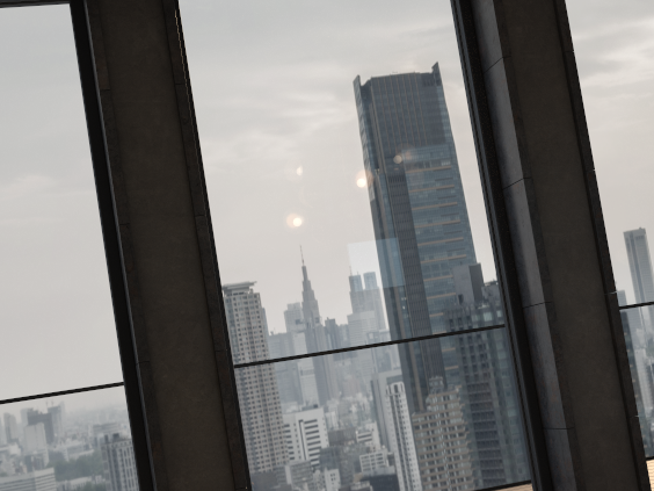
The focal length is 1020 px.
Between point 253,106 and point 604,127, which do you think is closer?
point 253,106

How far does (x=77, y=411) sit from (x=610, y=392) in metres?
2.50

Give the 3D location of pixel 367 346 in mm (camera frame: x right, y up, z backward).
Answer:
(193, -486, -4910)

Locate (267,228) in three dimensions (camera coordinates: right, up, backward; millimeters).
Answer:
(-285, 81, -4893)

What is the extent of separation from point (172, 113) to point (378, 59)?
1.15m

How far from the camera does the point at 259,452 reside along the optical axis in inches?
186

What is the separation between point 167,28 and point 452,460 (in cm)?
242

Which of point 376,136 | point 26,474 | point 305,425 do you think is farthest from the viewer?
point 376,136

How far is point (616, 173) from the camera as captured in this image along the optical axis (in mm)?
5366

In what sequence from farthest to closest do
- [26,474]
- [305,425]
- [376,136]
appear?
[376,136], [305,425], [26,474]

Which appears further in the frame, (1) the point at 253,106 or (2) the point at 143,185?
(1) the point at 253,106

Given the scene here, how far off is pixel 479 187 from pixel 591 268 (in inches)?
27.2

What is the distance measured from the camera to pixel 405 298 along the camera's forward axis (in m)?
4.99

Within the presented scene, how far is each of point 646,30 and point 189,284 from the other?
2.85m

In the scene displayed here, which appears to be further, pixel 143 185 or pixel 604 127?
pixel 604 127

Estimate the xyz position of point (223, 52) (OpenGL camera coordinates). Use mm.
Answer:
(-498, 920, -4981)

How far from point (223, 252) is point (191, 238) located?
318mm

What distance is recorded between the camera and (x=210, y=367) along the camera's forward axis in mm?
4459

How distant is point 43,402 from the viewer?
4.53m

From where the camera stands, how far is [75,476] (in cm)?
451

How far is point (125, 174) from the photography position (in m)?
4.51

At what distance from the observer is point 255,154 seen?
4.94 meters

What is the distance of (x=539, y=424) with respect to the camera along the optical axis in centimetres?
501
